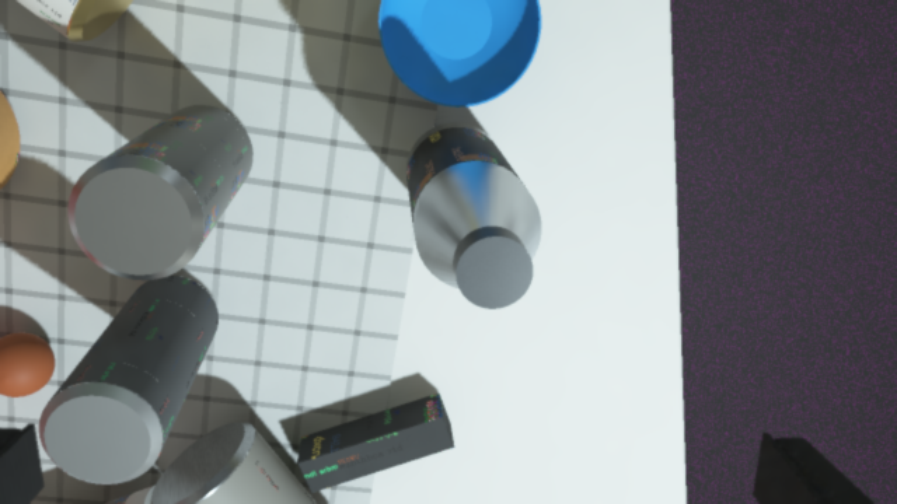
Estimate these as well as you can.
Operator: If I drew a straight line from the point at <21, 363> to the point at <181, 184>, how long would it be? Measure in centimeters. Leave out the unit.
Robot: 20.6
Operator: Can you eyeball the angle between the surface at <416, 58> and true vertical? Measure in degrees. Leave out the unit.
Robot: 59
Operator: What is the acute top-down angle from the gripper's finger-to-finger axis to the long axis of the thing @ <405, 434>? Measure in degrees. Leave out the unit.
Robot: 19
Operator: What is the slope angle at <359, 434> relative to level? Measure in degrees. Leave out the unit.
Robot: 89
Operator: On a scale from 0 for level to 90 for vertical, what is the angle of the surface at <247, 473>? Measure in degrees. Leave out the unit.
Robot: 57
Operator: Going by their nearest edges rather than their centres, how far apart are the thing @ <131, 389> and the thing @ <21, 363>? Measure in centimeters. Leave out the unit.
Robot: 4.5
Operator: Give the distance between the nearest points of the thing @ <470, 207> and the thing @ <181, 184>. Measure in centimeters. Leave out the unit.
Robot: 8.7
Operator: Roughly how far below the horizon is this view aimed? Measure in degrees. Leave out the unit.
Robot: 69
